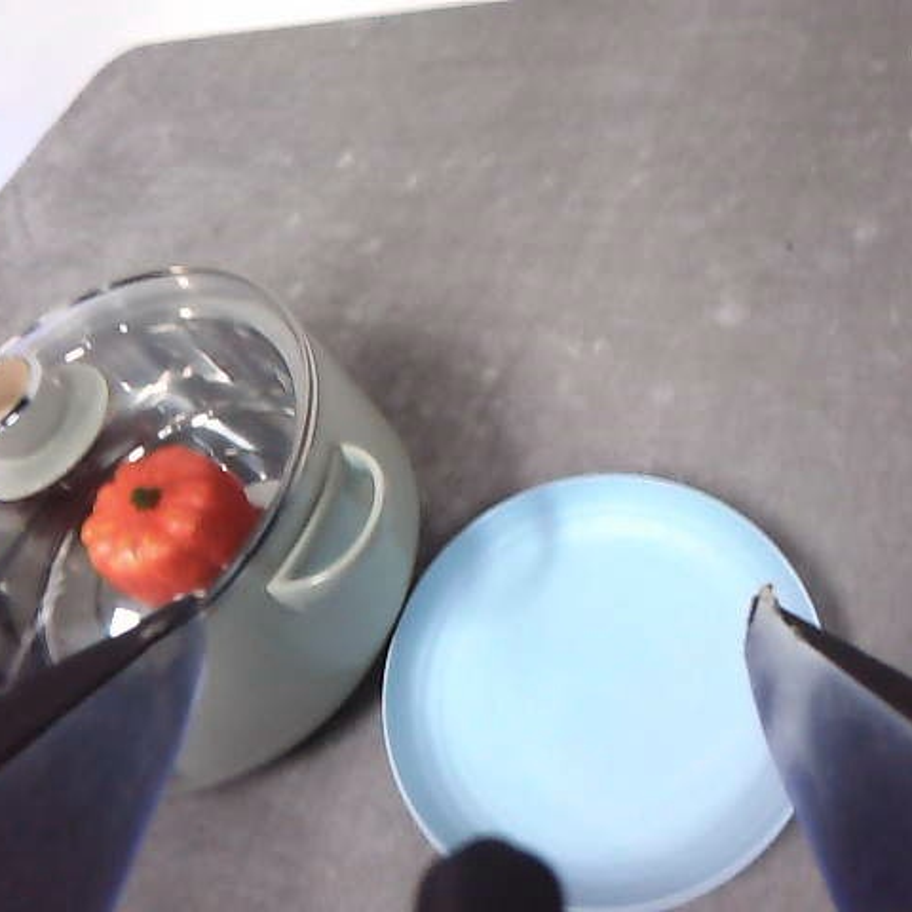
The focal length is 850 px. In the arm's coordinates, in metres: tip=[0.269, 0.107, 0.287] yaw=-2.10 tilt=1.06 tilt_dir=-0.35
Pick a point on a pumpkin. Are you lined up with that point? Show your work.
Pumpkin: pixel (162, 525)
Spot straight below the gripper: below the image
Error right in the image: about -0.204 m
Error up in the image: about 0.156 m
Image right, in the arm's axes = (cos(yaw), sin(yaw)) = (cos(-2.10), sin(-2.10)) = (-0.505, -0.863)
Image up, in the arm's axes = (-sin(yaw), cos(yaw)) = (0.863, -0.505)
Move = error right * image right + error up * image up = -0.204 * (-0.505, -0.863) + 0.156 * (0.863, -0.505) = (0.238, 0.097) m
New position = tip + move = (0.269, 0.107) + (0.238, 0.097) = (0.507, 0.204) m
Length of the move = sqrt(0.238^2 + 0.097^2) = 0.257 m
Lined up (within 0.02 m)? 0.257 >= 0.02, so no
